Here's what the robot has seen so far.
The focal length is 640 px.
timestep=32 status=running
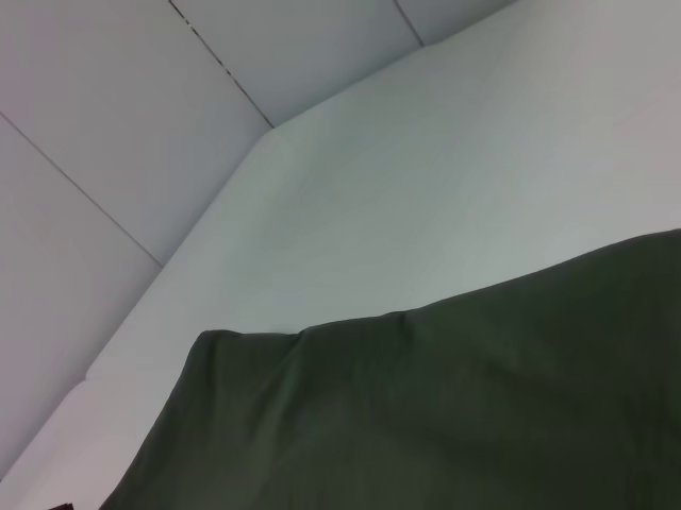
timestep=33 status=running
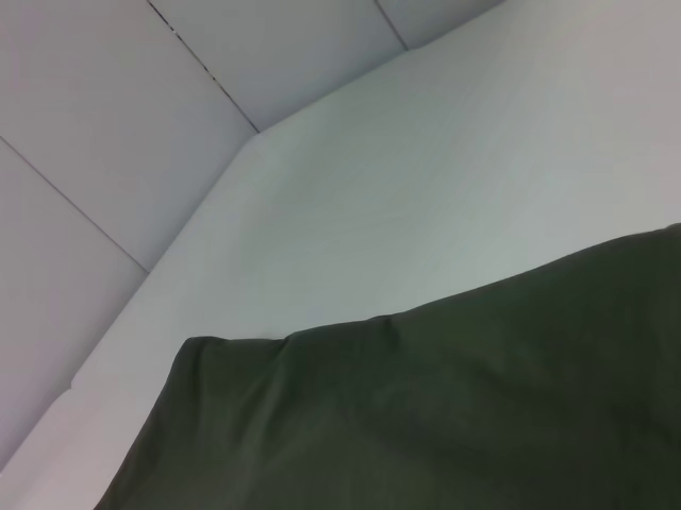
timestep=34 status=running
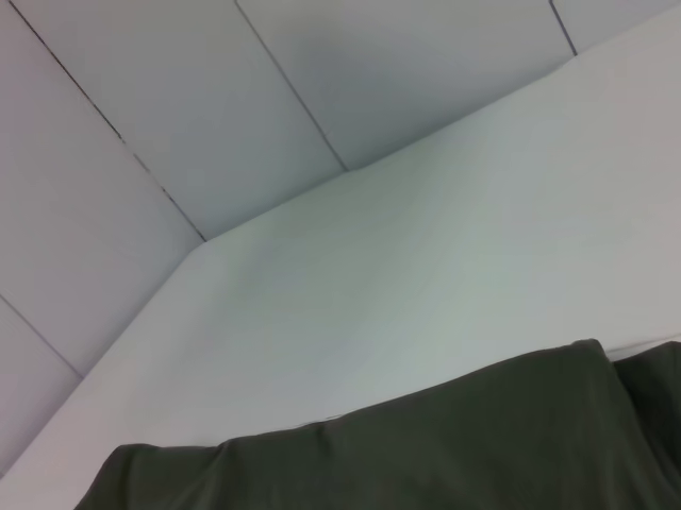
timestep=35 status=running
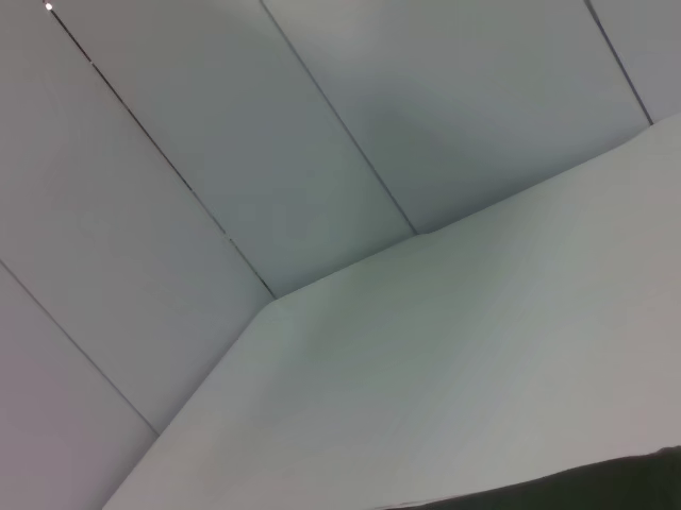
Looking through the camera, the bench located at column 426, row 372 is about 679 mm away.
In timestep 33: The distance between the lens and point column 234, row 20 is 1091 mm.
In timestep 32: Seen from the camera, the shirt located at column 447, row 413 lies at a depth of 399 mm.
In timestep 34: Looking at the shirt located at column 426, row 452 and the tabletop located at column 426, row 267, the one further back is the tabletop.
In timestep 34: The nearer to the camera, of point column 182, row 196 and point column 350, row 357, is point column 350, row 357.
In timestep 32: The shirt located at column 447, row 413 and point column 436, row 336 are 76 mm apart.
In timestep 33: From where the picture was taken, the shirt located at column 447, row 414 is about 391 mm away.
